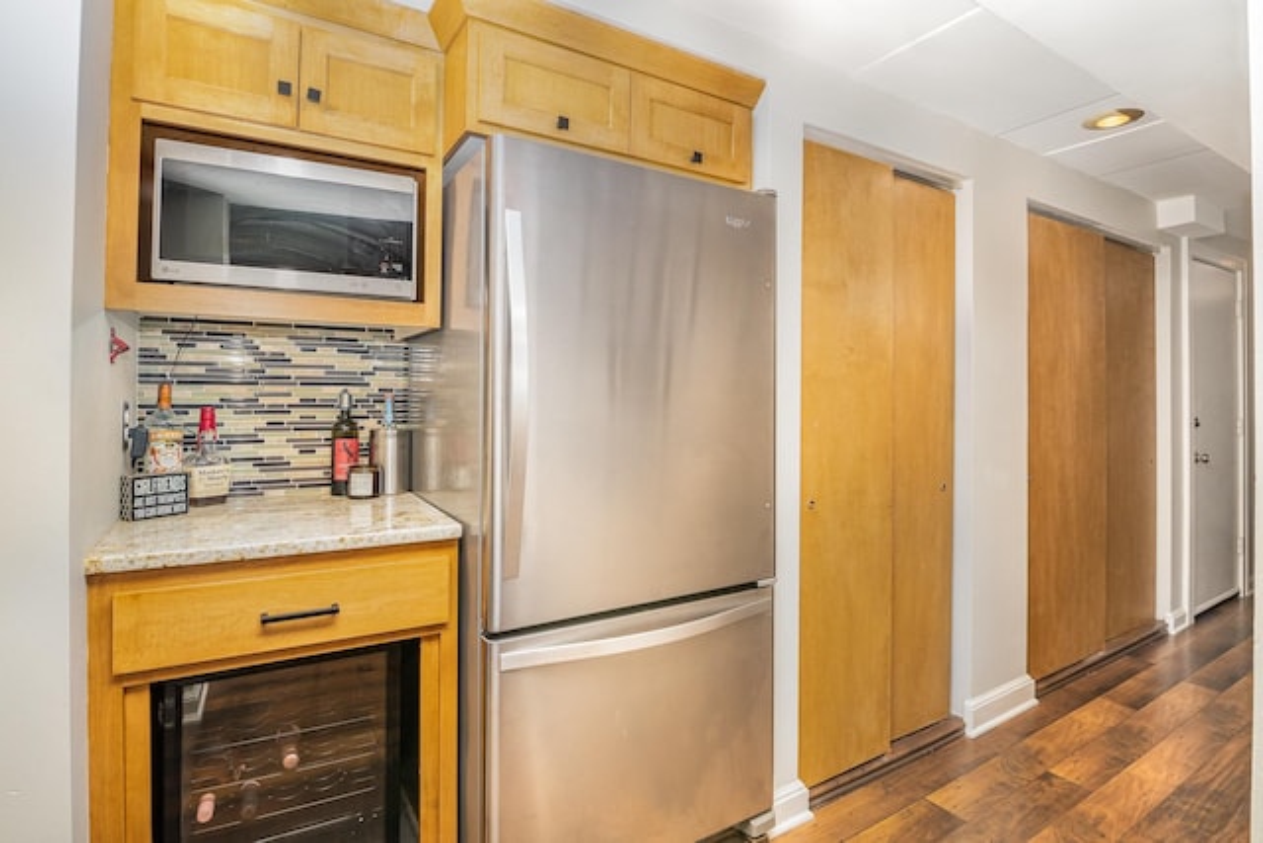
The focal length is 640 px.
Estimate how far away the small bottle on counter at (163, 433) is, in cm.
163.3
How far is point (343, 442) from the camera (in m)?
1.897
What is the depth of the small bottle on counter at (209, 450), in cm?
171.0
